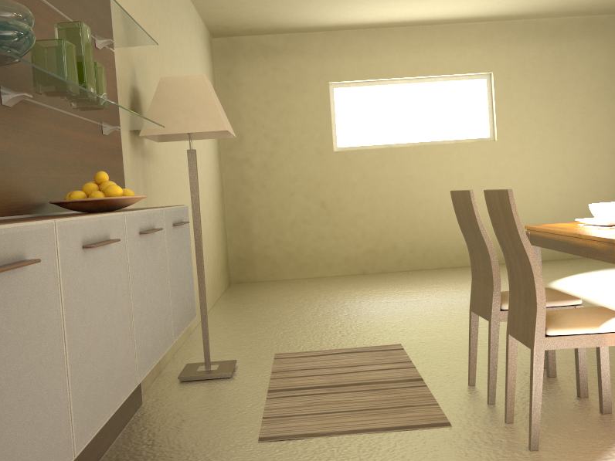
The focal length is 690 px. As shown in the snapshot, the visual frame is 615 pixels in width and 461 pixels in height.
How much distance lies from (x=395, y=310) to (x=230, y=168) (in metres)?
3.36

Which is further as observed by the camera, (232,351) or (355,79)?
(355,79)

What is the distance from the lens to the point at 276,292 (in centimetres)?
746

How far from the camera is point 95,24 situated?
2.94m

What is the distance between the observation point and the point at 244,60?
27.2ft

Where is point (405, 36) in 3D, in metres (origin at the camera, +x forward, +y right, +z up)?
(8.29, 1.19, 2.37)

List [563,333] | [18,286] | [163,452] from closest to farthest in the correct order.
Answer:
1. [18,286]
2. [563,333]
3. [163,452]

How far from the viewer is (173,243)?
3.00m

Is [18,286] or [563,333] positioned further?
[563,333]

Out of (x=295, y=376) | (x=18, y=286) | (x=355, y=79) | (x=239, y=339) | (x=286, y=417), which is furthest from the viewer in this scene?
(x=355, y=79)

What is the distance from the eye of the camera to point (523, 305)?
276 centimetres

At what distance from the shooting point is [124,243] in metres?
2.21

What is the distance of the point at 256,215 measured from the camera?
8.40m

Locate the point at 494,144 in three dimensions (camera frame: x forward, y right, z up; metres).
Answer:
(8.36, 2.30, 1.07)

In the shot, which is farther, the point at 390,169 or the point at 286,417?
the point at 390,169

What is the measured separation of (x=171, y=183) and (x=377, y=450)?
2901mm

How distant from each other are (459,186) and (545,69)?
1786 millimetres

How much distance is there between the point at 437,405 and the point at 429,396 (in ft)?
0.49

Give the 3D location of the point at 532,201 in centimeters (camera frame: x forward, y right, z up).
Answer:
(841, 280, 35)

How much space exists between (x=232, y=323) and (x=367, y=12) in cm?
385

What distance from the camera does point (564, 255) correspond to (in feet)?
27.7

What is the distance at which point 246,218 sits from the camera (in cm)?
840

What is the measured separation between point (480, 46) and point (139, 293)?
22.9 ft
